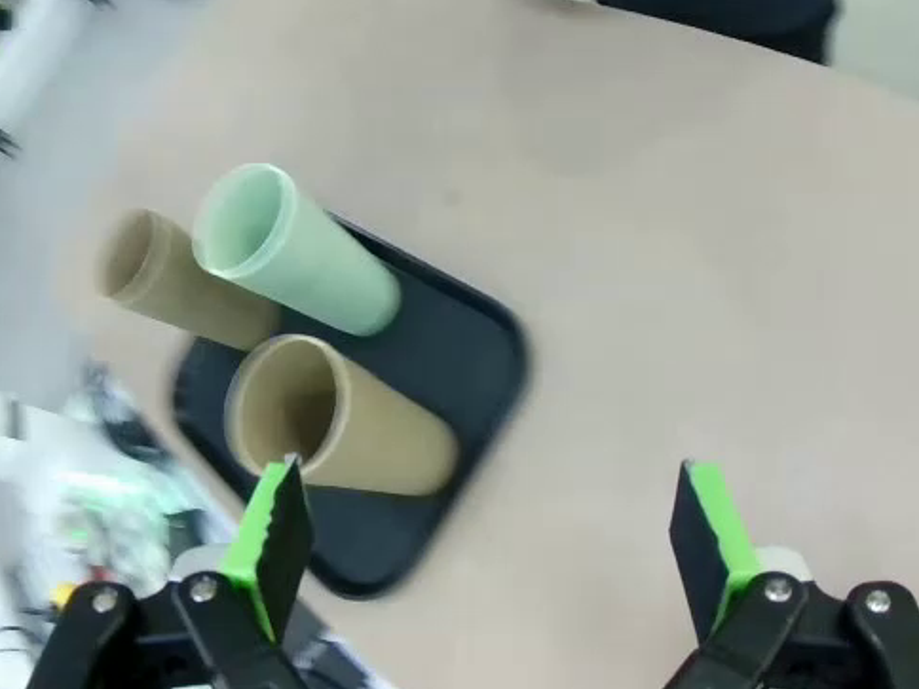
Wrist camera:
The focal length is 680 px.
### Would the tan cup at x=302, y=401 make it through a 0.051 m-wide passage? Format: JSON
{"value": false}

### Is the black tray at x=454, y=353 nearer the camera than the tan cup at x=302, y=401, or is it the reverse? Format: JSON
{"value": "tan cup"}

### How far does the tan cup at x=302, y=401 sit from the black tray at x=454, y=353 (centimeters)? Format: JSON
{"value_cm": 13.7}

